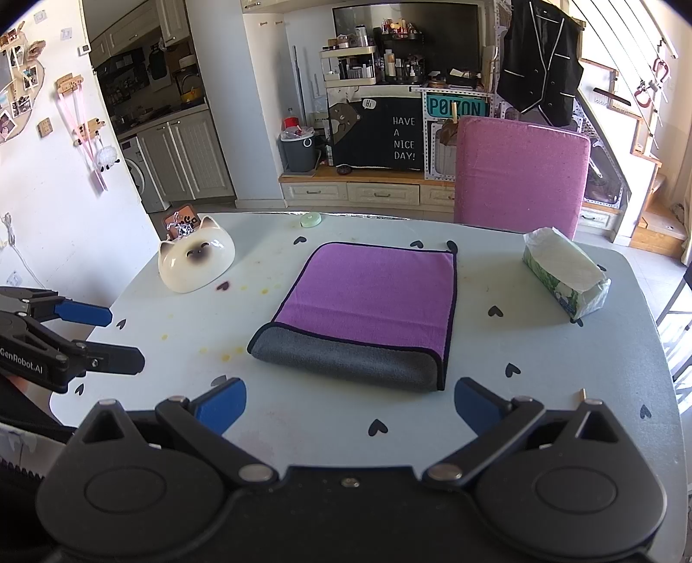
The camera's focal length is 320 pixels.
Is the tissue pack or the purple towel at (x=363, y=313) the larger object in real life?
Answer: The purple towel.
Compared with the purple towel at (x=363, y=313), which side is the cat-shaped ceramic bowl at (x=193, y=260) on in the image, left or right?
Answer: Left.
Is the tissue pack to the left or right of the purple towel at (x=363, y=313) in the image?
Answer: Right.
